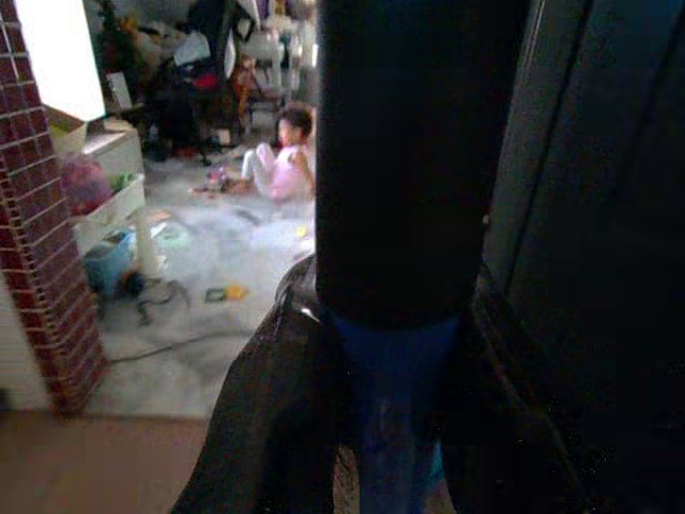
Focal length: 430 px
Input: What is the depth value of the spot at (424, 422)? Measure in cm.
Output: 7.5 cm.
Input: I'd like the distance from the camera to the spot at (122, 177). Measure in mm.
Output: 1371 mm.
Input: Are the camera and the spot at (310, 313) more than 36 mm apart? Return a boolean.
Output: True
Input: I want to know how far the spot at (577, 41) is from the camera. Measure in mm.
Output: 705 mm.
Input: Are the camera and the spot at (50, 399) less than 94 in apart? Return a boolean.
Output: True
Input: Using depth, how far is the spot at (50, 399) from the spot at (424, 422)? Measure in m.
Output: 1.216 m.
